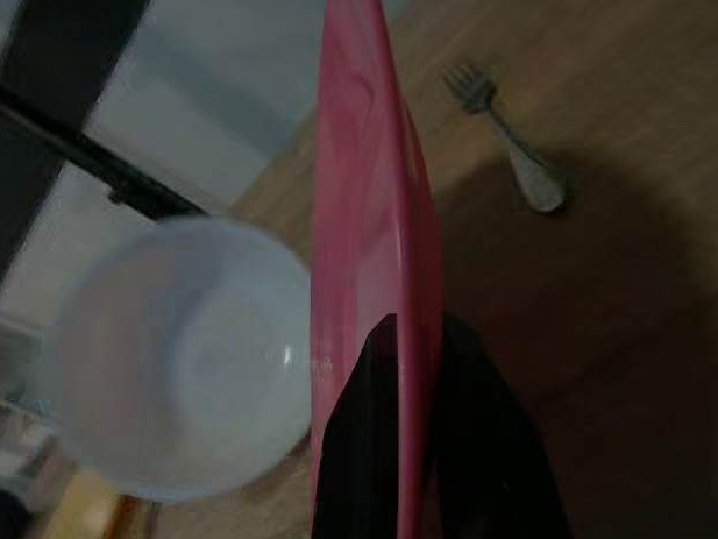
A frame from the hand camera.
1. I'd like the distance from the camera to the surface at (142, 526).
34.2cm
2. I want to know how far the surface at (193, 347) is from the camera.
27.3cm
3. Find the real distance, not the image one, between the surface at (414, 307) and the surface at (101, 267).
23.2cm
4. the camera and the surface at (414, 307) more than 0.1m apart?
No
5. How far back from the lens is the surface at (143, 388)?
26.3cm
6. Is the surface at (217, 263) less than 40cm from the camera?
Yes
